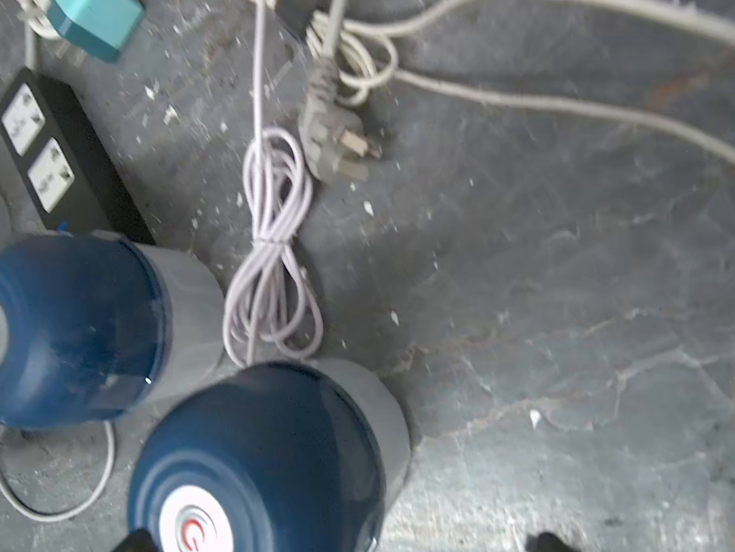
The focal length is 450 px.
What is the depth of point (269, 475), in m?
0.147
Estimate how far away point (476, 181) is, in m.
0.225
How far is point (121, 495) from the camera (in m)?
0.320
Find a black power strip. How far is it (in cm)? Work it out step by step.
Pixel: (49, 136)
Opposite edges: (28, 189), (104, 148)
Size in pixels = √((104 - 28)² + (189 - 148)²) = 86 px
True size ≈ 5.7 cm
Distance from the camera = focal length × true size / size in pixels = 450 × 5.7 / 86 = 29.8 cm
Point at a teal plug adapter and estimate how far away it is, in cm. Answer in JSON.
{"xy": [95, 12], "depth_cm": 29.1}
